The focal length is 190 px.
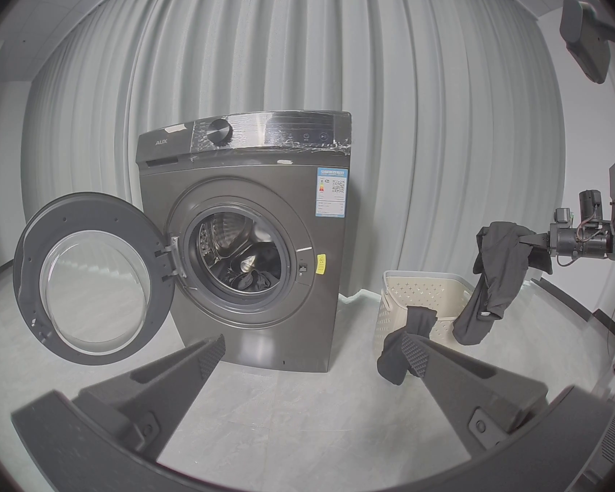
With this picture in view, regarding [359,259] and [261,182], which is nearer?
[261,182]

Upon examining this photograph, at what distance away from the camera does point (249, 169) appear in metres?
0.403

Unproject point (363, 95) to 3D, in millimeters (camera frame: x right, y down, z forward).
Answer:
(275, -734, 746)

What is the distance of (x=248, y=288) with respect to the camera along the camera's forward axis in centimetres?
68.5

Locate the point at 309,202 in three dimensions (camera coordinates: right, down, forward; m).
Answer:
(0.004, -0.100, 0.425)

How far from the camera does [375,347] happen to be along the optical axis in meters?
0.724

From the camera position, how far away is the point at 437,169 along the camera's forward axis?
84.5 cm

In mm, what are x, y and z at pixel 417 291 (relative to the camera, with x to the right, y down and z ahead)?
(474, 200, 733)

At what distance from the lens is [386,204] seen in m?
0.982

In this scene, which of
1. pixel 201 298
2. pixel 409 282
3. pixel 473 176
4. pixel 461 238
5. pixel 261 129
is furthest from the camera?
pixel 461 238

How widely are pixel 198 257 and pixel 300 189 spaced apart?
403 mm

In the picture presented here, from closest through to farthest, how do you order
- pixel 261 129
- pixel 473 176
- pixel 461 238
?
pixel 261 129 → pixel 473 176 → pixel 461 238

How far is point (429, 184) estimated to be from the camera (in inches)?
35.24

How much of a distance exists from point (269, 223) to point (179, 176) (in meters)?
0.273

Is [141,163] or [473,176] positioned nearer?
[141,163]

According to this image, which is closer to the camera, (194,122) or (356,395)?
(194,122)

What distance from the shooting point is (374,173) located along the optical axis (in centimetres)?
91.9

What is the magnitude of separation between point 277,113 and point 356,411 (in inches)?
35.09

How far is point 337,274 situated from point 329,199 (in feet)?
0.641

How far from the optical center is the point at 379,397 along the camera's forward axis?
543mm

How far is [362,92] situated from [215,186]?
844mm

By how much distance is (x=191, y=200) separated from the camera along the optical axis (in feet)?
1.466

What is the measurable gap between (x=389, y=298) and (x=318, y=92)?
0.952 m
